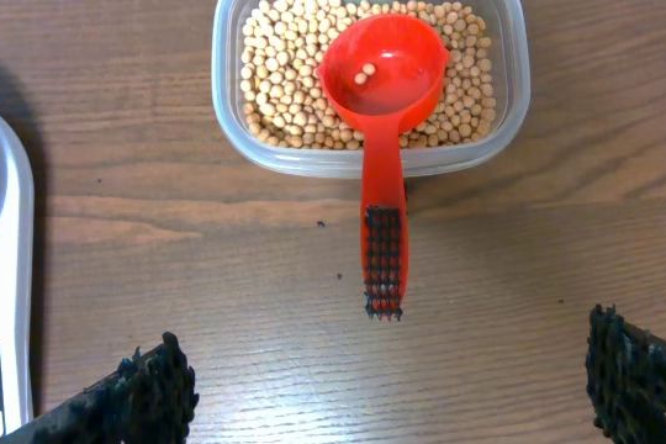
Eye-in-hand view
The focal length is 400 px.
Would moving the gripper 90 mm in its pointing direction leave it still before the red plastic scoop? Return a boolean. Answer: True
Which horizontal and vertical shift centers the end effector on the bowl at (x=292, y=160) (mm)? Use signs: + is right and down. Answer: (-40, -16)
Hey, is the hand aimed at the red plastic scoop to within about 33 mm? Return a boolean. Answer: False
